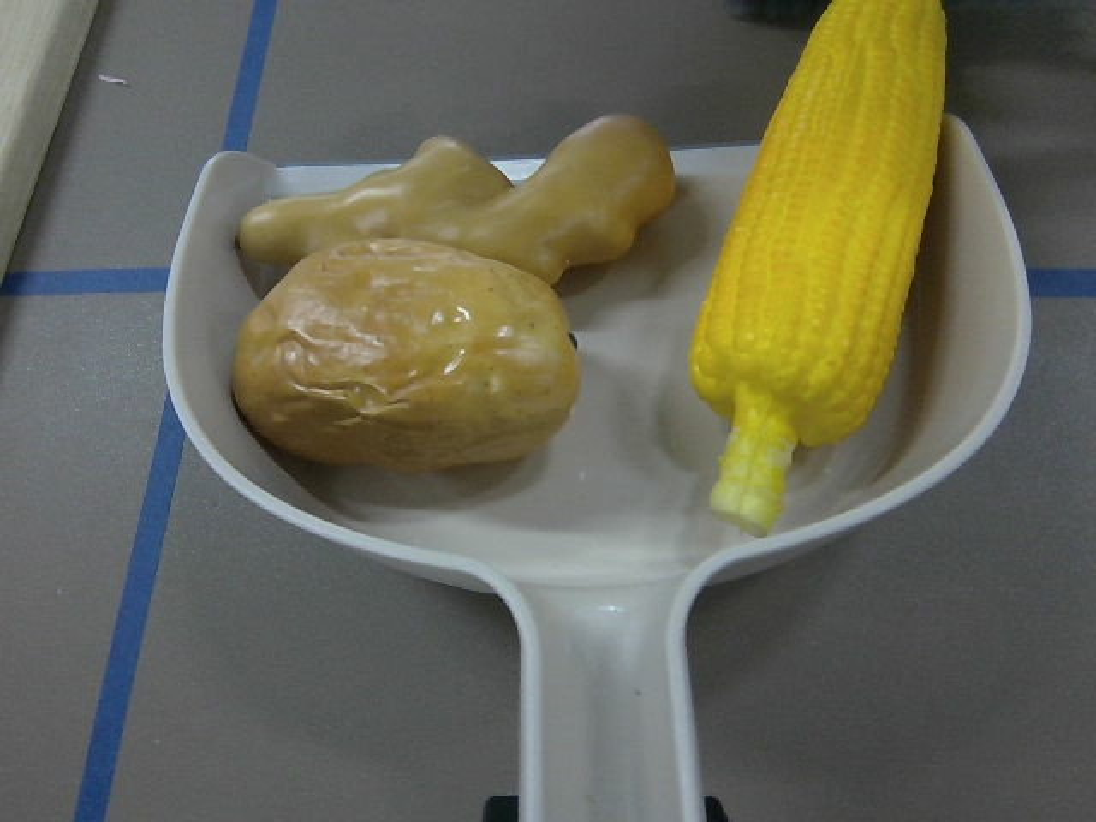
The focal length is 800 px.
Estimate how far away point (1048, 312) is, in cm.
24.8
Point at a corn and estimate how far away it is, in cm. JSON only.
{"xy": [800, 312], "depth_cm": 18.9}
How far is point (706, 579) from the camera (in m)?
0.149
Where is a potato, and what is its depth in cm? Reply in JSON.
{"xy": [405, 355], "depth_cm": 18.5}
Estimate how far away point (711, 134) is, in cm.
28.3
